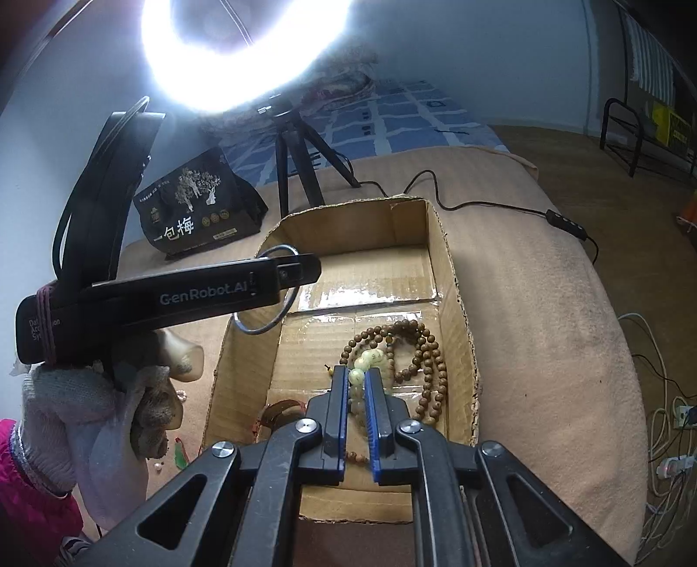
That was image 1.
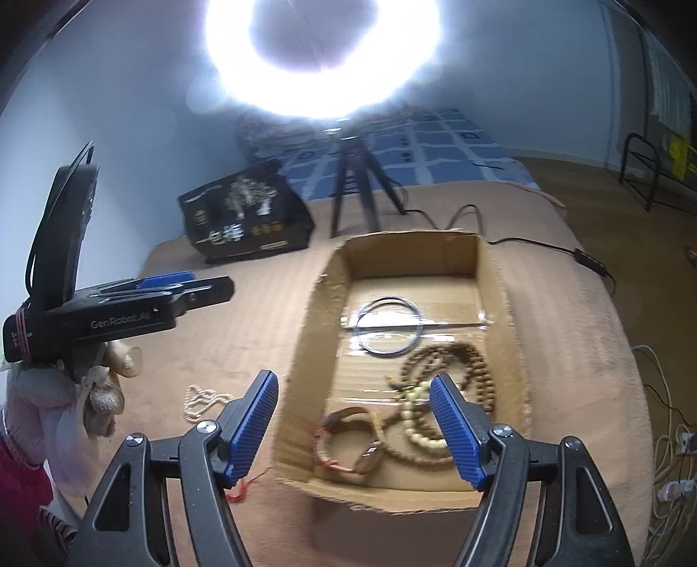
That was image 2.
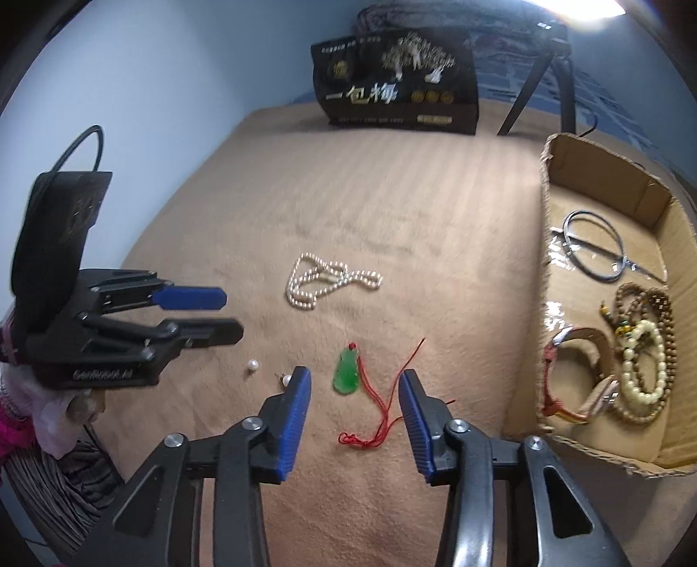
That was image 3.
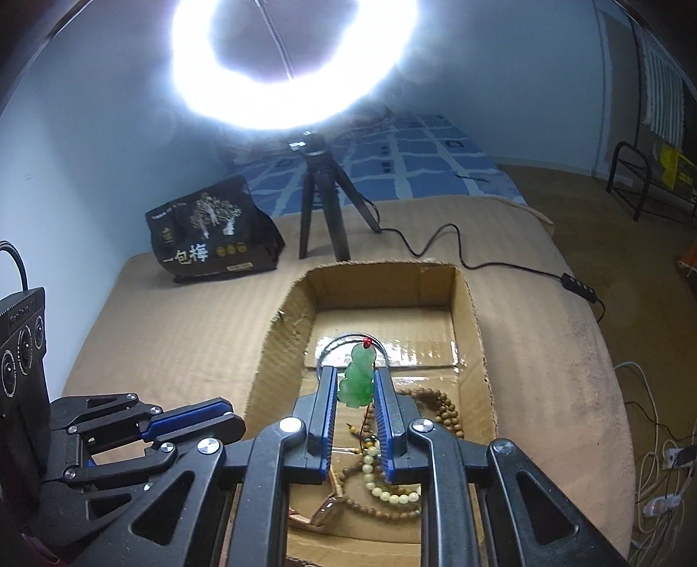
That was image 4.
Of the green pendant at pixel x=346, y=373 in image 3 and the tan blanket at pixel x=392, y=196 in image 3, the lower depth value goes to the green pendant.
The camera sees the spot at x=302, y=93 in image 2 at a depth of 23.8 centimeters.
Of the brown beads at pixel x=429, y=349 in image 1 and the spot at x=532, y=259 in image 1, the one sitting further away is the spot at x=532, y=259 in image 1.
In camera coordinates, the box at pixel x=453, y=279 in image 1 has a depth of 17.9 centimeters.
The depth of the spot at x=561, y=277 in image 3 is 15.7 centimeters.
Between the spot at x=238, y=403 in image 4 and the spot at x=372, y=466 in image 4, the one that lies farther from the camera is the spot at x=238, y=403 in image 4.
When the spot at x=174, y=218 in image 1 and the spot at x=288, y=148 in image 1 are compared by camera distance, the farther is the spot at x=174, y=218 in image 1.
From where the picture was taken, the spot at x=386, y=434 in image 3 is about 15.0 centimeters away.
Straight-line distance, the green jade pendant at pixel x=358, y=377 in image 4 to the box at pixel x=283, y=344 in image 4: 13.6 centimeters.
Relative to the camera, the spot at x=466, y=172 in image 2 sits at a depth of 51.6 centimeters.
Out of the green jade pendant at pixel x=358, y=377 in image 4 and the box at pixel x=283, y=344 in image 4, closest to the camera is the green jade pendant.
